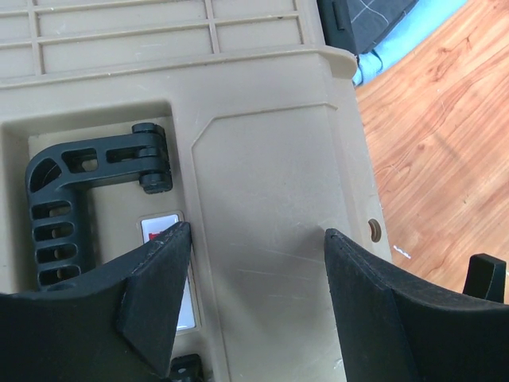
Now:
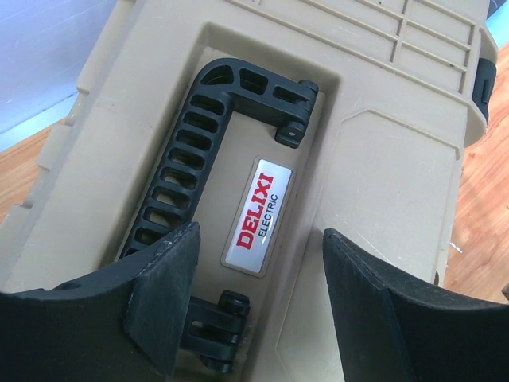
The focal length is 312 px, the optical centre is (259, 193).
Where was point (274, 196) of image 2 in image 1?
hidden
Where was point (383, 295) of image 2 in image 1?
on the gripper
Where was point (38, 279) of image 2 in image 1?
out of view
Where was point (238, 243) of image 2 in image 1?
hidden
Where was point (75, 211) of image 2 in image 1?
out of view
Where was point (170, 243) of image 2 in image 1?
on the gripper
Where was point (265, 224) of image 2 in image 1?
hidden
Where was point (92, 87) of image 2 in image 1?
out of view
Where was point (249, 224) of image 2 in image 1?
hidden
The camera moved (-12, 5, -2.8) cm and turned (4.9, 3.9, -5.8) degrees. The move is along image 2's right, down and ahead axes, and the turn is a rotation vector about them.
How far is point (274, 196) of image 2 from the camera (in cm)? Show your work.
In image 1: hidden, so can't triangulate
Depth by eye ≈ 16.3 cm
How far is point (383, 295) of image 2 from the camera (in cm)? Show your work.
In image 1: it moves with the camera, so can't triangulate
Depth by eye ≈ 7.5 cm
